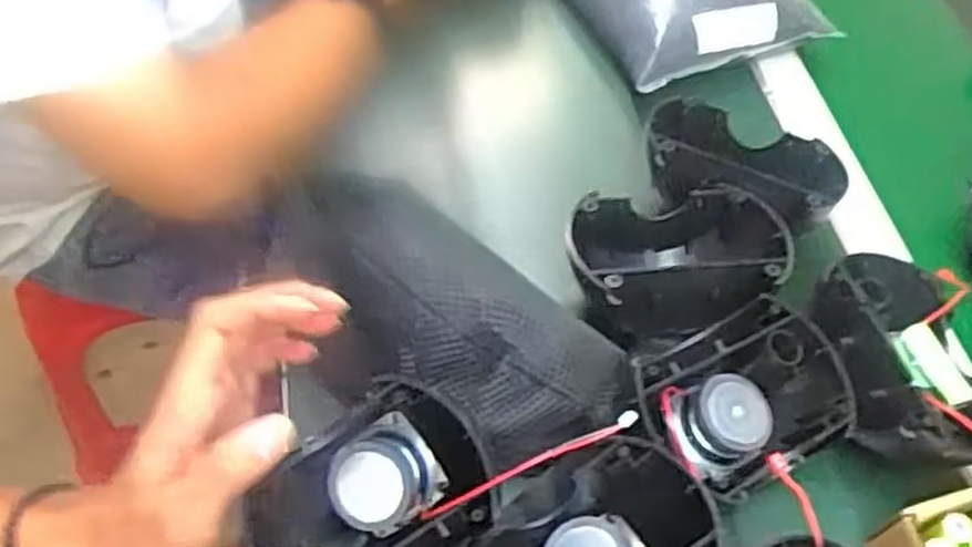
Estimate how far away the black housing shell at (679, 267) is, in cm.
52.5
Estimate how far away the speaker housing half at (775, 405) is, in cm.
47.6
